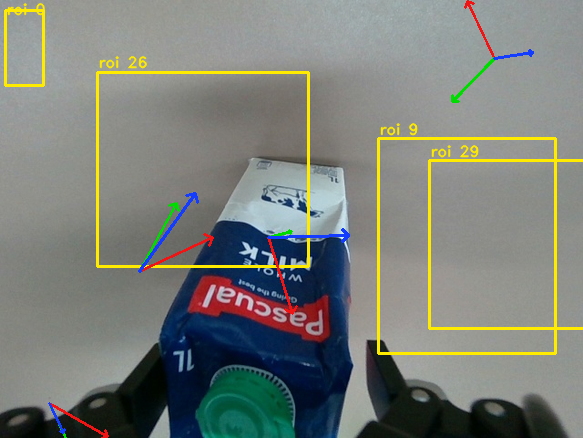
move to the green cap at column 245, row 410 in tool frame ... 0.01 m left; 0.00 m down; 0.04 m back
